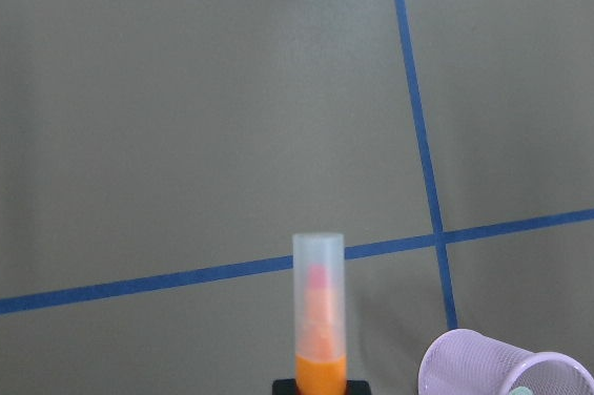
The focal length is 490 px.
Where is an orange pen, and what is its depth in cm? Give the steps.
Location: (319, 252)
Edges: (295, 314), (344, 313)
Size in the image = √((344 − 295)² + (314 − 313)²) = 49 px
Physical size ≈ 1.5 cm
Depth = focal length × physical size ÷ size in the image = 490 × 1.5 ÷ 49 = 15.0 cm
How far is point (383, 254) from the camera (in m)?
0.406
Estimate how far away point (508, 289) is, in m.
0.433
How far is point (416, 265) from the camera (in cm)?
41.3
